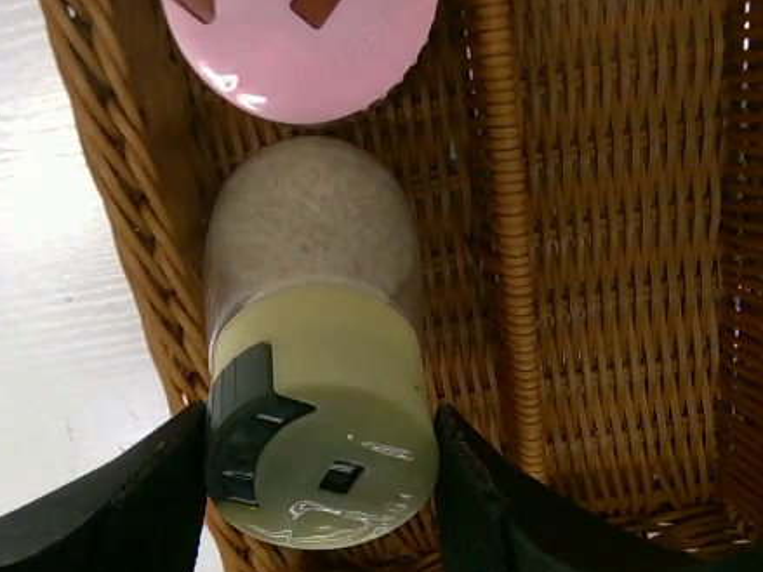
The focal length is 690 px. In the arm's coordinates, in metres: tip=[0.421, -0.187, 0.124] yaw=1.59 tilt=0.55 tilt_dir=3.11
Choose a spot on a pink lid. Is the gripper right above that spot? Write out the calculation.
Pink lid: pixel (310, 25)
Going straight down, the gripper lands at: (319, 413)
Error right in the image ≈ -0.001 m
Error up in the image ≈ 0.077 m
Image right, in the arm's axes = (cos(yaw), sin(yaw)) = (cos(1.59), sin(1.59)) = (-0.019, 1.000)
Image up, in the arm's axes = (-sin(yaw), cos(yaw)) = (-1.000, -0.019)
Move = error right · image right + error up · image up = -0.001 · (-0.019, 1.000) + 0.077 · (-1.000, -0.019) = (-0.077, -0.002) m
New position = tip + move = (0.421, -0.187) + (-0.077, -0.002) = (0.344, -0.189) m
Distance to move = √((-0.077)² + (-0.002)²) = 0.077 m
Lined up (within 0.02 m)? 0.077 ≥ 0.02, so no
